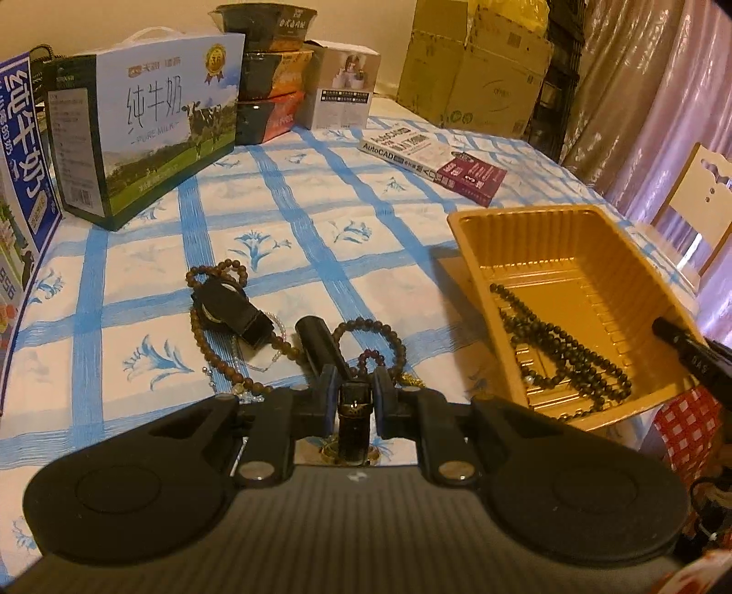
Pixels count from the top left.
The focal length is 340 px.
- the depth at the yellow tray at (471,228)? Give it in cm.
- 36.7 centimetres
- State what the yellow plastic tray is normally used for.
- Holding or carrying small items.
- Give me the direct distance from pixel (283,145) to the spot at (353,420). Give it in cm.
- 53.9 centimetres
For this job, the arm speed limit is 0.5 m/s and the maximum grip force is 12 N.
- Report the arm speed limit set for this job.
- The arm speed limit is 0.5 m/s.
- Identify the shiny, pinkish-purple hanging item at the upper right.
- It is a curtain.
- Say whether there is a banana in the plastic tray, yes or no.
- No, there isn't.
